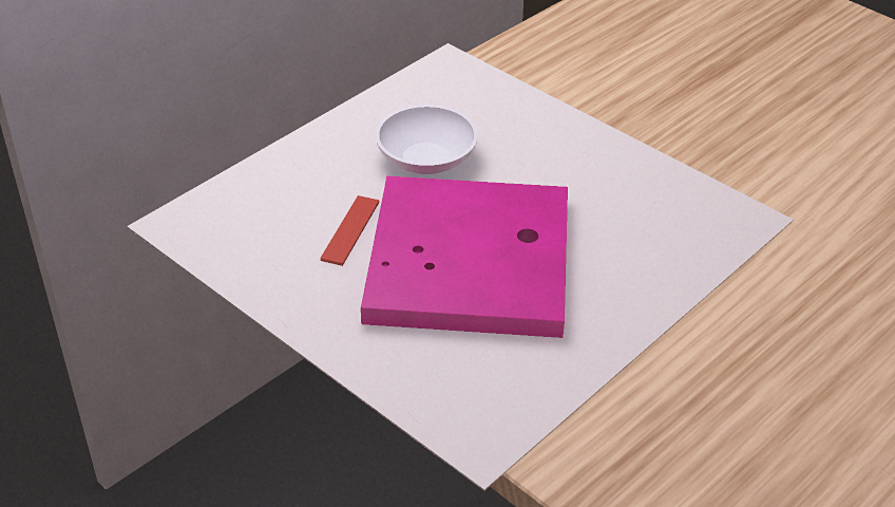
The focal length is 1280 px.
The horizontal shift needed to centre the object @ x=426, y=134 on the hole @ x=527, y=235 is 6 in.
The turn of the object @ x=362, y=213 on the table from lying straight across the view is 72°.
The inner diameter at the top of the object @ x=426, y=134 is 4 in.
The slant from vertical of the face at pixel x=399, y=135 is 48°.
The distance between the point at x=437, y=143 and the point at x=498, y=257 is 8 in.
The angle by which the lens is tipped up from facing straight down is 49°.
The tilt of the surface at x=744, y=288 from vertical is 90°.
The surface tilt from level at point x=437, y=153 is 0°.
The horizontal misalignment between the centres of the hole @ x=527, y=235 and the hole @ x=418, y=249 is 4 in.
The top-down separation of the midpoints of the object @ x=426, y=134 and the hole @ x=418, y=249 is 6 in.
